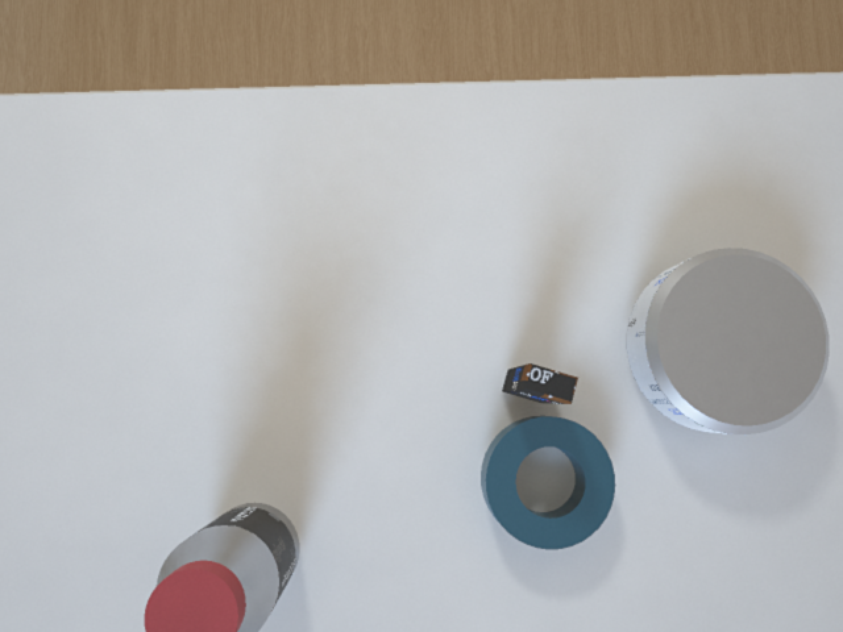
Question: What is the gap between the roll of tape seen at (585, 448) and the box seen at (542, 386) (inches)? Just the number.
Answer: 0.2

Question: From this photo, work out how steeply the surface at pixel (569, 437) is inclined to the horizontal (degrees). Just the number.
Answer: 0

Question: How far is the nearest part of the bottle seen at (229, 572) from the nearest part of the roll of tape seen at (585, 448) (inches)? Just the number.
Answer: 3.5

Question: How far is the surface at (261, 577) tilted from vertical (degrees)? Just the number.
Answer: 22

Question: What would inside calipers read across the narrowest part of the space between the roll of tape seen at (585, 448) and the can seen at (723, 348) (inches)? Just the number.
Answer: 1.3

